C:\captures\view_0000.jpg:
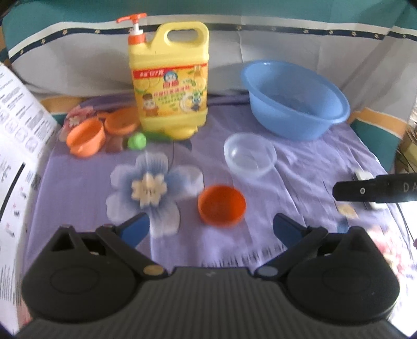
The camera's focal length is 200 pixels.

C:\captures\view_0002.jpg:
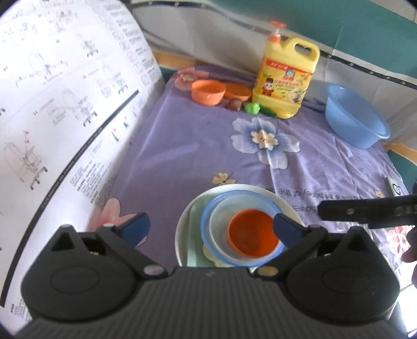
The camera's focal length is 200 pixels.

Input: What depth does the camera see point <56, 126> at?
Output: 9.4 in
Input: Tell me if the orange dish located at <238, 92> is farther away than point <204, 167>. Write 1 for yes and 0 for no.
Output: 1
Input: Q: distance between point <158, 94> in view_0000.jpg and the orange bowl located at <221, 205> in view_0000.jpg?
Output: 9.2 in
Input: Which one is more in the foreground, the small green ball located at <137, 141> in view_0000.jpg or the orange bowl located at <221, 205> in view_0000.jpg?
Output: the orange bowl
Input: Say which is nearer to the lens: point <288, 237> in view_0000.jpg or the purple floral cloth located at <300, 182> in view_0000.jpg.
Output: point <288, 237> in view_0000.jpg
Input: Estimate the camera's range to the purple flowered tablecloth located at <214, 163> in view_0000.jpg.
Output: 13.8 in
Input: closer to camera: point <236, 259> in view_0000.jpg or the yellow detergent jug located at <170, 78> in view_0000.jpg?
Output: point <236, 259> in view_0000.jpg
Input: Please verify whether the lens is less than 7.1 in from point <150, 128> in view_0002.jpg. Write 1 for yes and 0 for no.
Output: 0
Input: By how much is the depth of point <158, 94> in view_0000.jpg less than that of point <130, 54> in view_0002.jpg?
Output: 4.1 in
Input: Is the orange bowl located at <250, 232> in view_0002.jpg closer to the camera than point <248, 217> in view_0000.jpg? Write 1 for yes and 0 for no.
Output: 1
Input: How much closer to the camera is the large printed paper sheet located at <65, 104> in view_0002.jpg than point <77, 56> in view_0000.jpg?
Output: 3.3 in
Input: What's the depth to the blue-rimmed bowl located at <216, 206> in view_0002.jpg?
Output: 9.2 in
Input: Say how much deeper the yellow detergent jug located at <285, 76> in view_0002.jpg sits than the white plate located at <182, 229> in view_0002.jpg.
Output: 7.9 in
